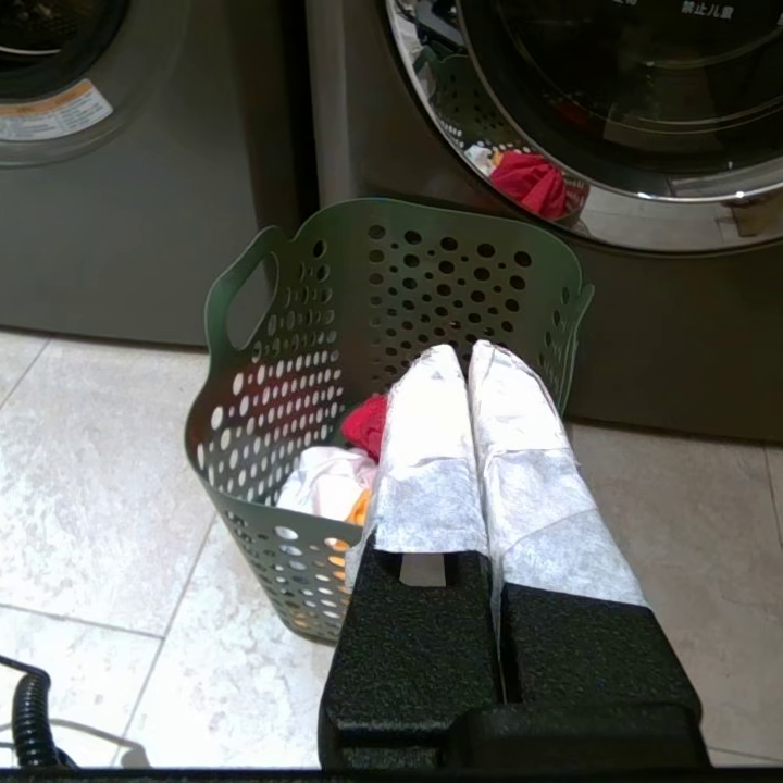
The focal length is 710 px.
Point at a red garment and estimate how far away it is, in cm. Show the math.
Location: (527, 177)
Edge pixels: (501, 159), (565, 204)
Size in the image = sqrt((565 - 501)**2 + (204 - 159)**2) = 78 px
True size ~ 7.6 cm
Distance = focal length * true size / size in the image = 710 * 7.6 / 78 = 69.2 cm
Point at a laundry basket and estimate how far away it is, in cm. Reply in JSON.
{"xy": [407, 278], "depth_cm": 78.2}
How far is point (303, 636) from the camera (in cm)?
73.2
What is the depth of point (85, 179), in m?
0.80
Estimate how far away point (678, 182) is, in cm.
65.6
